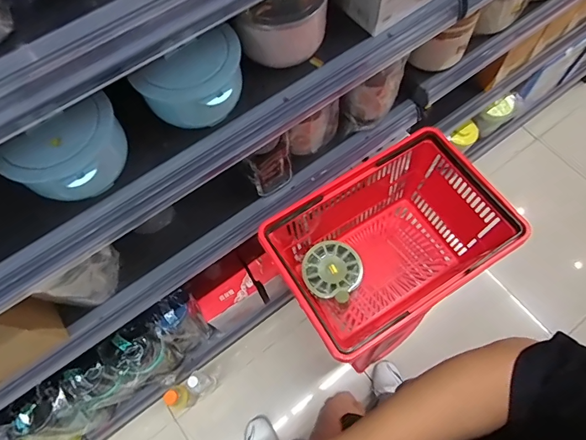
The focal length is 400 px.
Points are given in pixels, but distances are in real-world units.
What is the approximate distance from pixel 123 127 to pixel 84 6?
0.592 ft

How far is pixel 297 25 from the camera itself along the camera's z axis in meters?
0.587

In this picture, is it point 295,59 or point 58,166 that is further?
point 295,59

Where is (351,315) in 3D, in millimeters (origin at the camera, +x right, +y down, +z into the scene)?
(147, 240, 1000)

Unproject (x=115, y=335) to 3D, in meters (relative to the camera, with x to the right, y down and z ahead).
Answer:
(-0.428, 0.280, 0.967)

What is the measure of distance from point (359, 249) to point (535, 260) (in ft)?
4.338

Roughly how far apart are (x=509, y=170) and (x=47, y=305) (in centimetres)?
180.2

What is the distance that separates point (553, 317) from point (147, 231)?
1988 millimetres

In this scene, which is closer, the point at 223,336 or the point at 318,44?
the point at 318,44

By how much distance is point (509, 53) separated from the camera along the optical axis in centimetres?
115.7

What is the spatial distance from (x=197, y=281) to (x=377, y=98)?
26.32 inches

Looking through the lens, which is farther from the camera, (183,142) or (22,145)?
(183,142)

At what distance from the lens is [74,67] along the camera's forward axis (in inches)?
18.69

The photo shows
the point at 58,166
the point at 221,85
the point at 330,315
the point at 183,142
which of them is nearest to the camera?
the point at 58,166

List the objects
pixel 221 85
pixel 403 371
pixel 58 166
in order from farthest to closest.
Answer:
pixel 403 371 > pixel 221 85 > pixel 58 166

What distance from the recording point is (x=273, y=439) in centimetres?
123.9

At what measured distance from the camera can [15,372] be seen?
756 mm

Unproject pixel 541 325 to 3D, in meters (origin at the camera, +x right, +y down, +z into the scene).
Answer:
(1.226, 0.522, 1.974)

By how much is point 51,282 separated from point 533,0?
1181mm

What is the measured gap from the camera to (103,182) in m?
0.543

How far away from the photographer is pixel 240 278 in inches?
44.67

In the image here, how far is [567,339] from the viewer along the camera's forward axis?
1.291 ft

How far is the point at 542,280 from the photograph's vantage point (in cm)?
195.6
